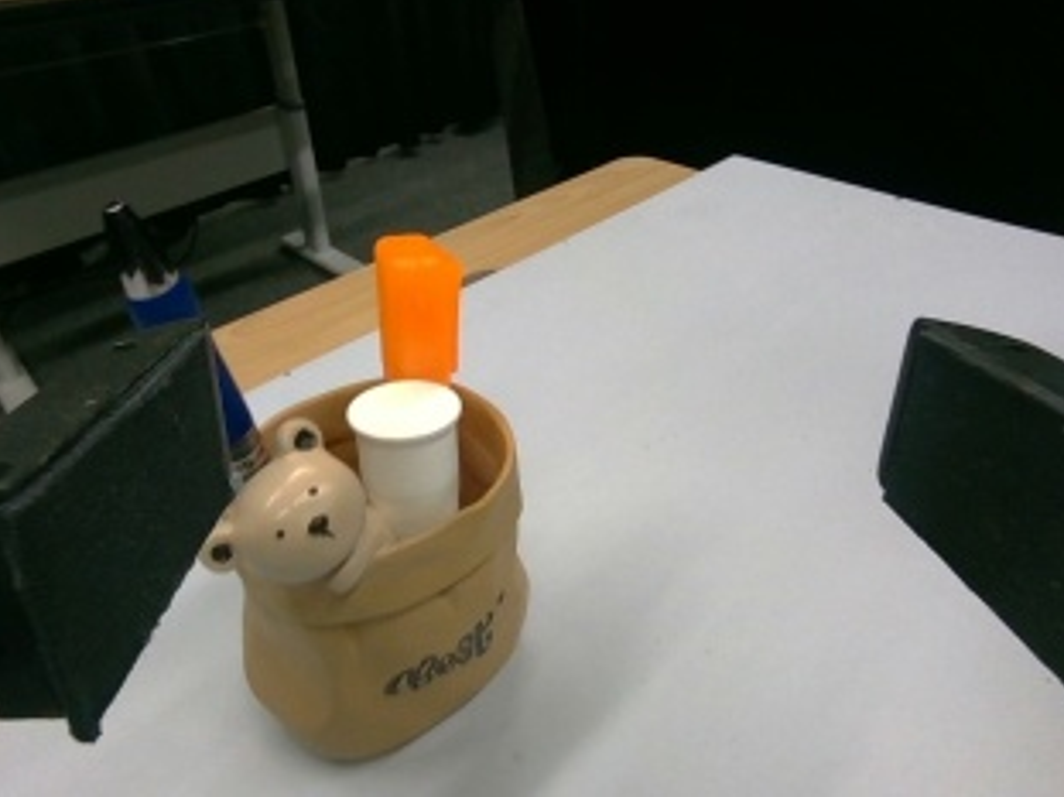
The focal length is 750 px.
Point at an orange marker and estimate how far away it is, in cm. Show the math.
Location: (415, 309)
Endpoints: (419, 234), (419, 377)
Apparent span = 377 − 234 = 143 px
Physical span ≈ 3.7 cm
Depth = focal length × physical span / apparent span = 750 × 3.7 / 143 = 19.4 cm
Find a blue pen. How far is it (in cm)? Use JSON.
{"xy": [165, 302], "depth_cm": 13.5}
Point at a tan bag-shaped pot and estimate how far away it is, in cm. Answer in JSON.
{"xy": [395, 637], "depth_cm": 18.0}
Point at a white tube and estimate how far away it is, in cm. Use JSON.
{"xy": [405, 449], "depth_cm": 16.7}
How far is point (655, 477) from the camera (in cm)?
29.5
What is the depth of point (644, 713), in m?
0.215
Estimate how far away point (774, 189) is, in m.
0.518
